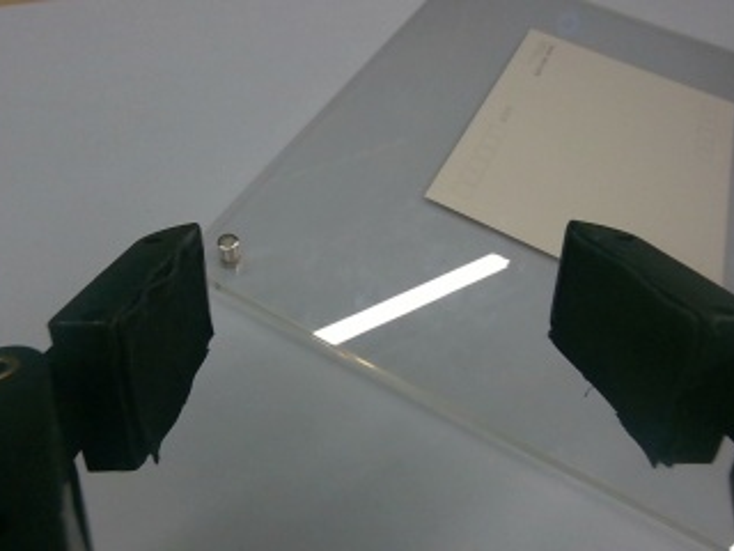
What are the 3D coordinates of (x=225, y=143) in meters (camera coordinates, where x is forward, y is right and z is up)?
(0.234, -0.067, 0.062)

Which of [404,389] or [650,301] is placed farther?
[404,389]

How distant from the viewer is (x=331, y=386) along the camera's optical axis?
0.17m

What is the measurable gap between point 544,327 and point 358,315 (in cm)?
7.3

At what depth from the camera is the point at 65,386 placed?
0.07 meters

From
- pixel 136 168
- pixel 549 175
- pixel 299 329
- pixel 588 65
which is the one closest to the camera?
pixel 299 329

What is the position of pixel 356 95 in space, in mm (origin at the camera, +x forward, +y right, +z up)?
(270, -6, 98)

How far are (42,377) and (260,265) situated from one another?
0.431ft

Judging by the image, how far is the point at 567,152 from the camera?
264mm

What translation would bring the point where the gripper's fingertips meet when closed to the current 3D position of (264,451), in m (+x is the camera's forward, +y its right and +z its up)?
(0.046, -0.033, -0.059)

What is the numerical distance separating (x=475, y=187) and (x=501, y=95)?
8.3 cm

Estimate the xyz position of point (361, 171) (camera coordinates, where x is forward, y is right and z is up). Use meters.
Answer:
(0.235, -0.003, 0.049)

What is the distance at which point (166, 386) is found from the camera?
8.1 centimetres

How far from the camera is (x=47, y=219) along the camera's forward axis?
0.19 metres

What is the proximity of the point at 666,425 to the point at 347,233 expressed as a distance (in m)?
0.15

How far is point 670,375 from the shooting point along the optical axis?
0.08m

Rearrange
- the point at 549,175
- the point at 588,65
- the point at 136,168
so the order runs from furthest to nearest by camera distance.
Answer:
the point at 588,65
the point at 549,175
the point at 136,168

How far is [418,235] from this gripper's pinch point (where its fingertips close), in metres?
0.11

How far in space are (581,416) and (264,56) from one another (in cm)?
24.4

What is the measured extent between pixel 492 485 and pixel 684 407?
0.09 metres

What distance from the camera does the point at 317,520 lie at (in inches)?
5.67

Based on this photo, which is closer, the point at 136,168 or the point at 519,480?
the point at 519,480

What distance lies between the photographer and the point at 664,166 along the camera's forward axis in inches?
10.58

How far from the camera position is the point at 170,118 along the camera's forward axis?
239mm

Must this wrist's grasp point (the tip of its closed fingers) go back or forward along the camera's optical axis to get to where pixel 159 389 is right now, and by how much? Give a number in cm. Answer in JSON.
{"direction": "back", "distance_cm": 3.0}

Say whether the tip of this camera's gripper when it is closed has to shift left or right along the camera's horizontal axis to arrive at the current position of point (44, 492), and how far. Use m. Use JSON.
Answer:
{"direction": "left", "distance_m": 0.035}

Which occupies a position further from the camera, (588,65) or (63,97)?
(588,65)
